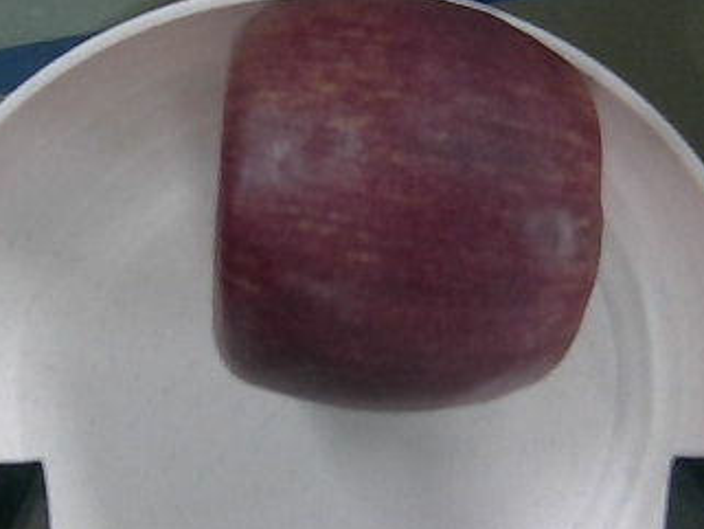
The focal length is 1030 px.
viewer distance to the spot at [547, 113]:
0.164 metres
farther from camera (the spot at [516, 398] vs the spot at [64, 99]):
The spot at [516, 398]
the spot at [433, 161]/the spot at [648, 462] closer to camera:
The spot at [433, 161]
point-to-point distance the spot at [648, 462]–the spot at [555, 115]:
0.117 metres
the spot at [555, 115] distance from viewpoint:
0.164 metres
spatial distance the spot at [547, 113] to the spot at [516, 398]:
0.104 metres
the spot at [244, 352] camera distance:
0.173 metres
